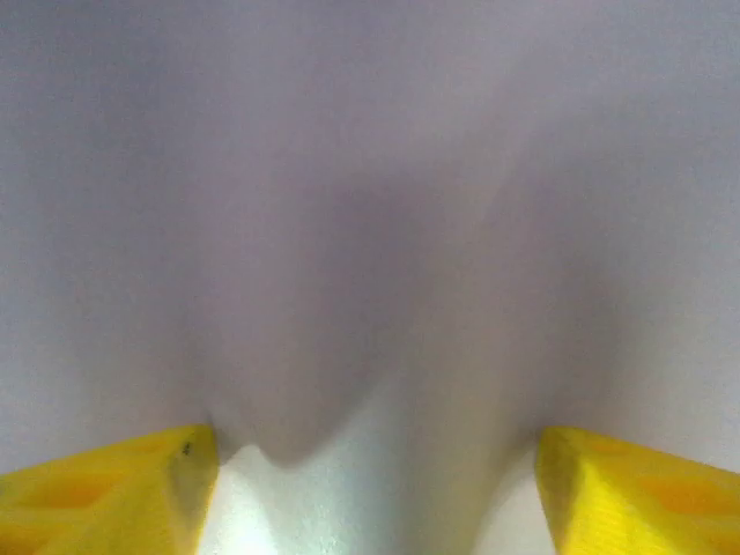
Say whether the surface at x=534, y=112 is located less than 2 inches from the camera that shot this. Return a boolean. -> false
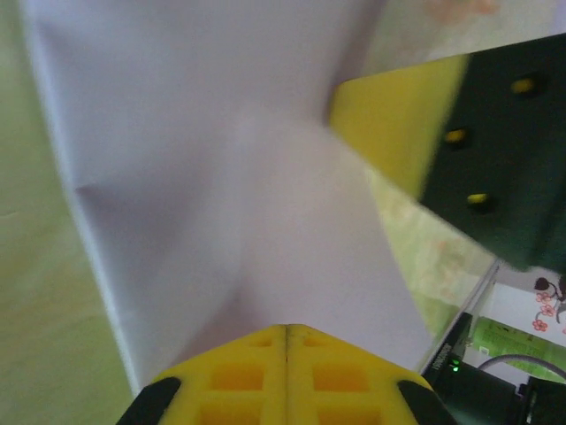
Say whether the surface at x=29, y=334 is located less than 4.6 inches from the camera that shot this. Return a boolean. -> true
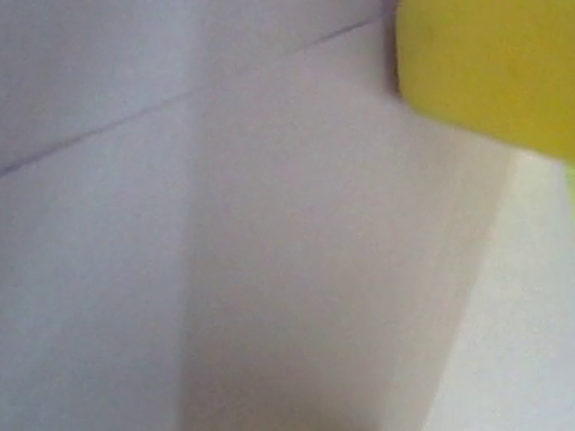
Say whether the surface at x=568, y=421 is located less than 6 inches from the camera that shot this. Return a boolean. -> true
